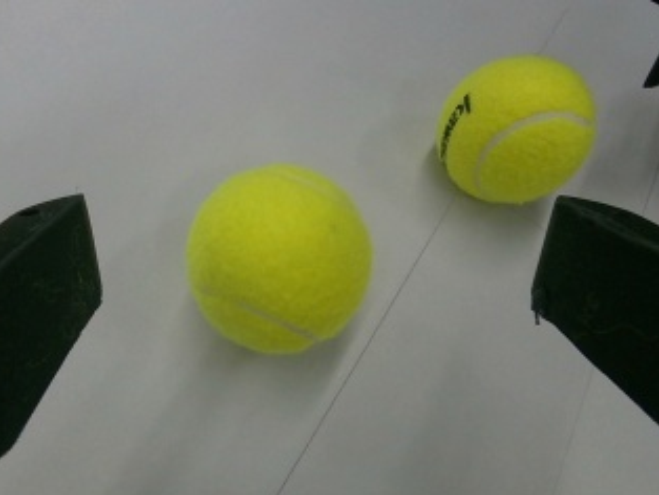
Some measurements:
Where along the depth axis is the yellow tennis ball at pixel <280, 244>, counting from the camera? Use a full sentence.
The z-distance from the camera to the yellow tennis ball at pixel <280, 244> is 13.5 centimetres.
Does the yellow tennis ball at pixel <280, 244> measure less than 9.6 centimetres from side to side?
yes
